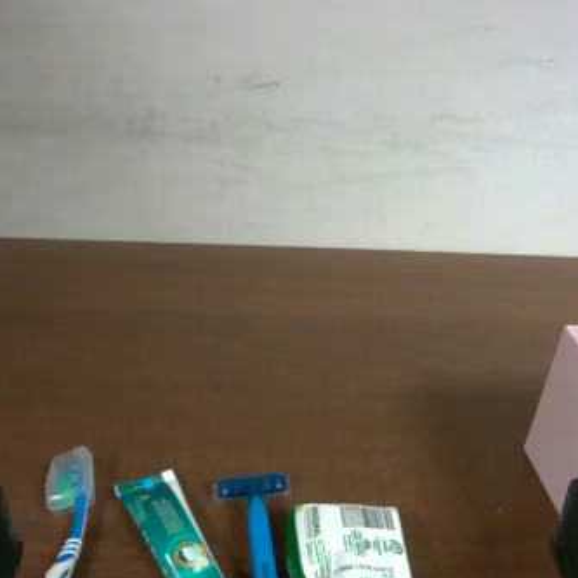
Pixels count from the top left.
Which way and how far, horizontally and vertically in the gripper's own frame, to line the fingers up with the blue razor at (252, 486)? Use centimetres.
To center the blue razor at (252, 486) on the tool axis, the gripper moves 2.1 cm left and 15.3 cm down.

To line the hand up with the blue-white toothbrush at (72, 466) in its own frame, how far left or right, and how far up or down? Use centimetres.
To center the blue-white toothbrush at (72, 466) on the tool axis, the gripper moves 12.2 cm left and 14.2 cm down.

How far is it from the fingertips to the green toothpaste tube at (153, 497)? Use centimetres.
The gap from the gripper tips to the green toothpaste tube at (153, 497) is around 22.8 cm.

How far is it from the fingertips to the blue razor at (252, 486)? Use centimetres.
The gap from the gripper tips to the blue razor at (252, 486) is around 22.8 cm.

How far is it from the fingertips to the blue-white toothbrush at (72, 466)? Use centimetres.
The gap from the gripper tips to the blue-white toothbrush at (72, 466) is around 25.4 cm.

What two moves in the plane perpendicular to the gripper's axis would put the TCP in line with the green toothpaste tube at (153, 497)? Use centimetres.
The sideways and vertical offset from the gripper's axis to the green toothpaste tube at (153, 497) is 7.4 cm left and 14.9 cm down.

